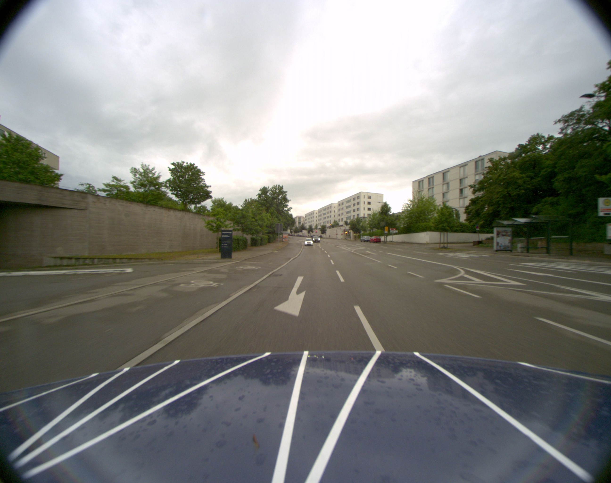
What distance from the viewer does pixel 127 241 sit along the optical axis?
19009 millimetres

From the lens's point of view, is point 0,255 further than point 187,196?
No

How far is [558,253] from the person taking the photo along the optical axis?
53.2 ft

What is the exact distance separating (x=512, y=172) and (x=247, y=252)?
3279 centimetres

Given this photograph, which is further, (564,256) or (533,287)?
(564,256)

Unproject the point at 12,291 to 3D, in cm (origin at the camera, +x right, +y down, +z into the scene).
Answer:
(-948, 153, 692)

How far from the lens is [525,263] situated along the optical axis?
1241 centimetres

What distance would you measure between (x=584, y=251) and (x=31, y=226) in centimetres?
4155

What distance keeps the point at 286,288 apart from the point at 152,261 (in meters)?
12.7

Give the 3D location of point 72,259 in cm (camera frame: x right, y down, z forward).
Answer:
(-1639, 107, 1505)

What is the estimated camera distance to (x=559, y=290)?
21.4ft

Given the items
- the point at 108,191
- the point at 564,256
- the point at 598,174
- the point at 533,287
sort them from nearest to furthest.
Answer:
the point at 533,287 < the point at 564,256 < the point at 598,174 < the point at 108,191

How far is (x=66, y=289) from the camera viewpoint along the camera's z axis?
7092mm

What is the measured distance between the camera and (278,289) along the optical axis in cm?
751

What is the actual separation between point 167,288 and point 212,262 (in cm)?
735

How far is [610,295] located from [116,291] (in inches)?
558

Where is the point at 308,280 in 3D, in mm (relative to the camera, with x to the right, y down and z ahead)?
(89, 1550, 9178)

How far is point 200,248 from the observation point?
2692 cm

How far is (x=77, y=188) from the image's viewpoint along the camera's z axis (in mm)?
36403

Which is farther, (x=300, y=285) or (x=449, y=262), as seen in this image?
(x=449, y=262)

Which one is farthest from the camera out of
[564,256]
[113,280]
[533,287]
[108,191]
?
[108,191]

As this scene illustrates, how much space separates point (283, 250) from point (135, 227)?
1602 centimetres

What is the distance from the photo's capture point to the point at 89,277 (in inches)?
365
